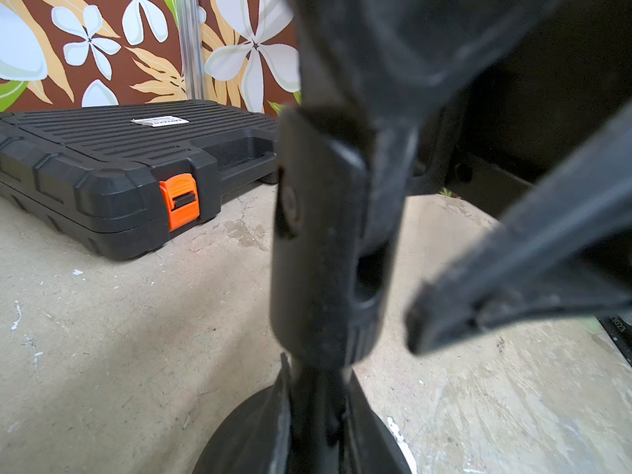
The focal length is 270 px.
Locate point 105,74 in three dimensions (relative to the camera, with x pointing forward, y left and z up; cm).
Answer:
(46.4, 36.7, 26.6)

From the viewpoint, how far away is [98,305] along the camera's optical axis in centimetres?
21.2

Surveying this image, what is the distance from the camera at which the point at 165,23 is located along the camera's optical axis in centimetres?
54.2

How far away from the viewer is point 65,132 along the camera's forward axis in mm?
292

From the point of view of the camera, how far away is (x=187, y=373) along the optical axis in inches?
7.00

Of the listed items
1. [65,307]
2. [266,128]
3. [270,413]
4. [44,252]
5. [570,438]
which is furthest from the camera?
[266,128]

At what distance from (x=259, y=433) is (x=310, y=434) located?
1.4 cm

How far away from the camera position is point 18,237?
0.265 meters

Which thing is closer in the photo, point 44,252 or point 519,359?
point 519,359

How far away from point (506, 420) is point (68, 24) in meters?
0.686

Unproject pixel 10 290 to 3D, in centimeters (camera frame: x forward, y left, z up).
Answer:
(21.4, 24.2, -4.0)

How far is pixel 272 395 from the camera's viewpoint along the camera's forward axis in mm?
81

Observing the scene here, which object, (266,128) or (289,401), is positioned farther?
(266,128)

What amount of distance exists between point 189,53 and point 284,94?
0.234 metres

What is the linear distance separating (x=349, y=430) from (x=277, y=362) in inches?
5.29

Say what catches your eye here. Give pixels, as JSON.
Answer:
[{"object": "vertical stem", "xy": [323, 246]}]

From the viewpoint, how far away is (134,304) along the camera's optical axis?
8.52 inches

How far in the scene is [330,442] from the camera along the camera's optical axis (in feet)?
0.241
